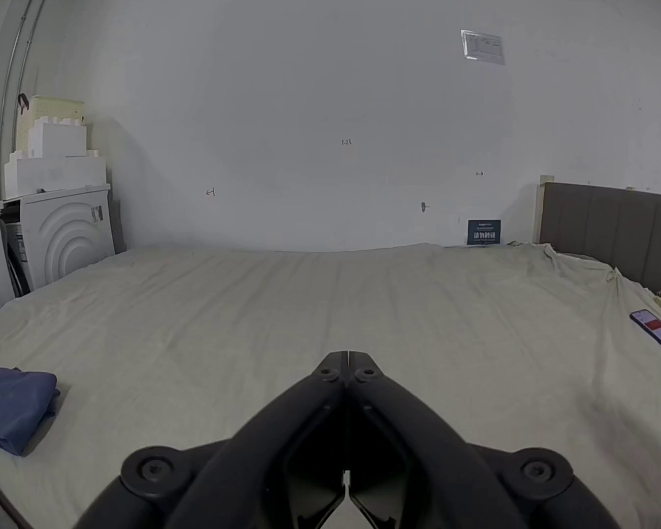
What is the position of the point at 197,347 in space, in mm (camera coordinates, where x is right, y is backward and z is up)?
(-254, -488, -163)

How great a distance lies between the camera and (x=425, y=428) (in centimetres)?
6.5

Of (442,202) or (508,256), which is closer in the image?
(508,256)

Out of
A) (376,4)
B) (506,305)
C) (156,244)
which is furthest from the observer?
(156,244)

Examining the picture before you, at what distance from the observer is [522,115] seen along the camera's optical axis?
38.99 inches

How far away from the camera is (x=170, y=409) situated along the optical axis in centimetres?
33.6

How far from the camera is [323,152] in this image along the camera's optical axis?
1.126 metres

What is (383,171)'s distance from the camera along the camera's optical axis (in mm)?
1133

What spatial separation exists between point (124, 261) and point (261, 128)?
0.832 m

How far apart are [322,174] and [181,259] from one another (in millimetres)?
690

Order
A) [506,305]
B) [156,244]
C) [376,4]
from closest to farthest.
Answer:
[506,305], [376,4], [156,244]

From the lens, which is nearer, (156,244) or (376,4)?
(376,4)

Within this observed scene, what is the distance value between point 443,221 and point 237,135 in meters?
1.014

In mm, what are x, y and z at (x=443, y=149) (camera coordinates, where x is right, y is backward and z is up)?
(495, -1084, 496)

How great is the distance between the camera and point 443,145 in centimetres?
107.8

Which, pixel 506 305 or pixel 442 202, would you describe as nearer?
pixel 506 305

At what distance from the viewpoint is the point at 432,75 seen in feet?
3.219

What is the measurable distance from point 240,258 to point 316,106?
2.342 feet

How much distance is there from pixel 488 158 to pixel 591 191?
50.7cm

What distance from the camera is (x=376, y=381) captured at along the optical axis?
0.299 ft

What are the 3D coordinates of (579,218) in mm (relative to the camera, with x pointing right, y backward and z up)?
(940, -763, 143)

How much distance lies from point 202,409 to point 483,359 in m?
0.458

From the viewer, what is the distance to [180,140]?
1.140 metres
